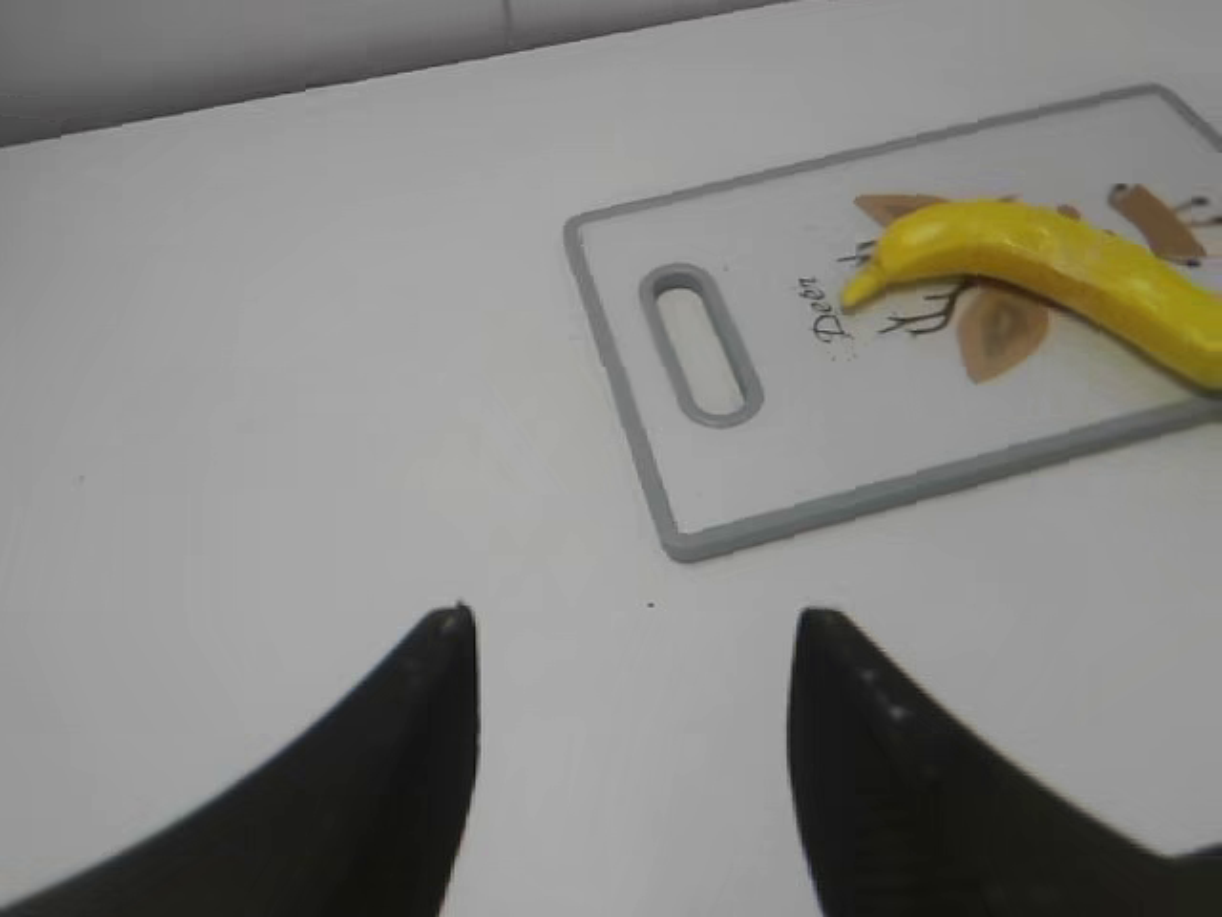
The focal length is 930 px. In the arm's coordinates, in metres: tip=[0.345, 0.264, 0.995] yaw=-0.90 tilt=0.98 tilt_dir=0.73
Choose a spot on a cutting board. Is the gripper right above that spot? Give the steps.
Cutting board: pixel (825, 419)
Spot straight below the gripper: below the picture
Offset right in the picture ≈ 0.071 m
Offset up in the picture ≈ 0.210 m
Picture right, in the arm's axes = (cos(yaw), sin(yaw)) = (cos(-0.90), sin(-0.90)) = (0.622, -0.783)
Picture up, in the arm's axes = (-sin(yaw), cos(yaw)) = (0.783, 0.622)
Move = offset right × picture right + offset up × picture up = 0.071 × (0.622, -0.783) + 0.210 × (0.783, 0.622) = (0.209, 0.075) m
Goal = tip + move = (0.345, 0.264) + (0.209, 0.075) = (0.554, 0.339) m
Length of the move = √(0.209² + 0.075²) = 0.222 m
Lined up (within 0.02 m)? 0.222 ≥ 0.02, so no
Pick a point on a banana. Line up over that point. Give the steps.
Banana: pixel (1100, 276)
Spot straight below the gripper: below the picture
Offset right in the picture ≈ 0.196 m
Offset up in the picture ≈ 0.265 m
Picture right, in the arm's axes = (cos(yaw), sin(yaw)) = (cos(-0.90), sin(-0.90)) = (0.622, -0.783)
Picture up, in the arm's axes = (-sin(yaw), cos(yaw)) = (0.783, 0.622)
Move = offset right × picture right + offset up × picture up = 0.196 × (0.622, -0.783) + 0.265 × (0.783, 0.622) = (0.329, 0.011) m
Goal = tip + move = (0.345, 0.264) + (0.329, 0.011) = (0.674, 0.275) m
Length of the move = √(0.329² + 0.011²) = 0.329 m
Lined up before the move (within 0.02 m)? 0.329 ≥ 0.02, so no
